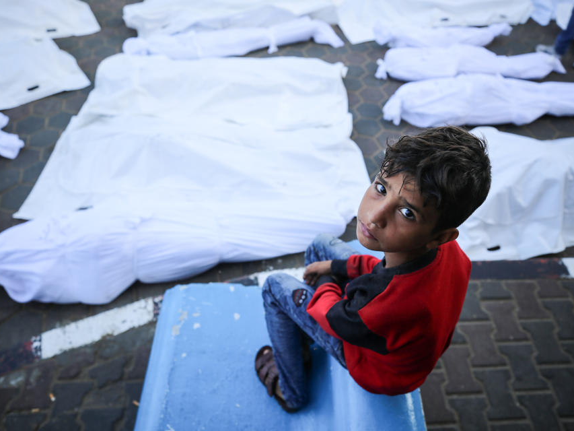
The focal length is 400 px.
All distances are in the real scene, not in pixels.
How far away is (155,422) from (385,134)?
3.12 m

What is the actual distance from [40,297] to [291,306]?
1.93 m

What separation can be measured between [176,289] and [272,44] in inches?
140

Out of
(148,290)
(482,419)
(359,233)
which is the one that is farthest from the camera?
(148,290)

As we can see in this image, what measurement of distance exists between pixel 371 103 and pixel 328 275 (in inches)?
119

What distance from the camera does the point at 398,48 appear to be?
15.1ft

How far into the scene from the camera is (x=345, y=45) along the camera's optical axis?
5.00m

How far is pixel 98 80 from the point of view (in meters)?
3.68

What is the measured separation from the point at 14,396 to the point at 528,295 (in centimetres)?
324

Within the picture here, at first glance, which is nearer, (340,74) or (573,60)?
(340,74)

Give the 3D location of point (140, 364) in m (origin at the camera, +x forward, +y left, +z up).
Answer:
(2.39, 0.88, -0.89)

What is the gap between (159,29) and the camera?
469 cm

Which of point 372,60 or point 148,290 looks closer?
point 148,290

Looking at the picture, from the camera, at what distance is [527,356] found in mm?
2378

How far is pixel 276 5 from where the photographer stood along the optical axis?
4.75 meters

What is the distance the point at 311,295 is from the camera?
154cm

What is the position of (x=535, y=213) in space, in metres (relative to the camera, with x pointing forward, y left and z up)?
(2.95, -1.87, 0.01)

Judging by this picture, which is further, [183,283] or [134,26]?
[134,26]

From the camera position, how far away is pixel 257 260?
2928 mm

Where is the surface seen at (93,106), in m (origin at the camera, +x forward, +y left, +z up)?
(3.52, 1.70, 0.96)

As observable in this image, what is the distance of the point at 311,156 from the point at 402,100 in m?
1.23

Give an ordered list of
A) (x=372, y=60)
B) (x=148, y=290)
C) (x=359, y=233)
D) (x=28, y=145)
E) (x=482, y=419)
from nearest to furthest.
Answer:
(x=359, y=233), (x=482, y=419), (x=148, y=290), (x=28, y=145), (x=372, y=60)

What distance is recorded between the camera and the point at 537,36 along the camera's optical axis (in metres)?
5.33
